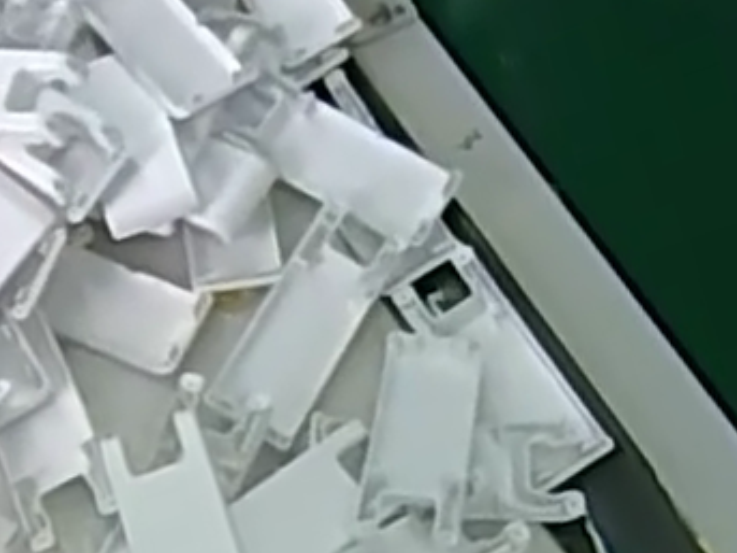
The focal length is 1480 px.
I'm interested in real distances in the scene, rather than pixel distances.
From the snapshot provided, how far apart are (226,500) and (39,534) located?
0.072 m

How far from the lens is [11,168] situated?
577 millimetres

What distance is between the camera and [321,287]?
1.989 feet

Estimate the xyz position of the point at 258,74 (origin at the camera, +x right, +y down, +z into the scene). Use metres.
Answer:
(-0.046, -0.085, 0.625)

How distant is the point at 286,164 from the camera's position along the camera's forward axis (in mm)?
633

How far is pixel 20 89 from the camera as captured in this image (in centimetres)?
58.2

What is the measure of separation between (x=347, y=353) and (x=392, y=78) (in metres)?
0.145

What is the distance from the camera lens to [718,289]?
0.866 metres

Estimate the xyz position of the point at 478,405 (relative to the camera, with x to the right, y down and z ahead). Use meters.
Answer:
(0.043, 0.051, 0.584)

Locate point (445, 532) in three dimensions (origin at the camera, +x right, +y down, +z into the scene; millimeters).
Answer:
(28, 92, 527)

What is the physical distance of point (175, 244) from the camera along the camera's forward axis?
61.3cm

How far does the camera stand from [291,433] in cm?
57.7

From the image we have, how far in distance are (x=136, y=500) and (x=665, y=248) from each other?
1.424ft

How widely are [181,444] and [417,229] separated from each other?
139 millimetres

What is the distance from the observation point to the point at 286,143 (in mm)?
634

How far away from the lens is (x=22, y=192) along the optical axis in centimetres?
57.7

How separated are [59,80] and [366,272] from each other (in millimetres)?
146

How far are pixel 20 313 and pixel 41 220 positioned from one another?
0.037 metres
